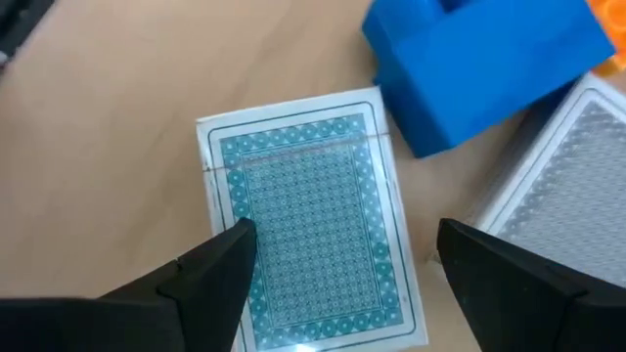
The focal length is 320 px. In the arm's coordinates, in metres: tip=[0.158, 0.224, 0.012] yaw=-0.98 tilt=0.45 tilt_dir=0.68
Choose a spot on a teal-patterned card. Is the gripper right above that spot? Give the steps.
Teal-patterned card: at (313, 225)
Where the gripper would land: (345, 232)
Error right in the picture ≈ -0.011 m
Error up in the picture ≈ 0.003 m
Picture right, in the arm's axes = (cos(yaw), sin(yaw)) = (cos(-0.98), sin(-0.98)) = (0.557, -0.830)
Picture up, in the arm's axes = (-sin(yaw), cos(yaw)) = (0.830, 0.557)
Move = error right × picture right + error up × picture up = -0.011 × (0.557, -0.830) + 0.003 × (0.830, 0.557) = (-0.004, 0.011) m
New position = tip + move = (0.158, 0.224) + (-0.004, 0.011) = (0.154, 0.235) m
Distance to move = √((-0.004)² + 0.011²) = 0.012 m
Lined up (within 0.02 m)? 0.012 < 0.02, so yes
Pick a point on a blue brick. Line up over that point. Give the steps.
Blue brick: at (480, 59)
Where the gripper would land: (345, 232)
Error right in the picture ≈ 0.042 m
Error up in the picture ≈ 0.056 m
Picture right, in the arm's axes = (cos(yaw), sin(yaw)) = (cos(-0.98), sin(-0.98)) = (0.557, -0.830)
Picture up, in the arm's axes = (-sin(yaw), cos(yaw)) = (0.830, 0.557)
Move = error right × picture right + error up × picture up = 0.042 × (0.557, -0.830) + 0.056 × (0.830, 0.557) = (0.070, -0.004) m
New position = tip + move = (0.158, 0.224) + (0.070, -0.004) = (0.228, 0.220) m
Distance to move = √(0.070² + (-0.004)²) = 0.070 m
Lined up before moving (within 0.02 m)? 0.070 ≥ 0.02, so no
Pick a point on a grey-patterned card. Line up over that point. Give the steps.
Grey-patterned card: at (561, 186)
Where the gripper would land: (345, 232)
Error right in the picture ≈ 0.082 m
Error up in the picture ≈ 0.017 m
Picture right, in the arm's axes = (cos(yaw), sin(yaw)) = (cos(-0.98), sin(-0.98)) = (0.557, -0.830)
Picture up, in the arm's axes = (-sin(yaw), cos(yaw)) = (0.830, 0.557)
Move = error right × picture right + error up × picture up = 0.082 × (0.557, -0.830) + 0.017 × (0.830, 0.557) = (0.060, -0.059) m
New position = tip + move = (0.158, 0.224) + (0.060, -0.059) = (0.218, 0.165) m
Distance to move = √(0.060² + (-0.059)²) = 0.084 m
Lined up before moving (within 0.02 m)? 0.084 ≥ 0.02, so no
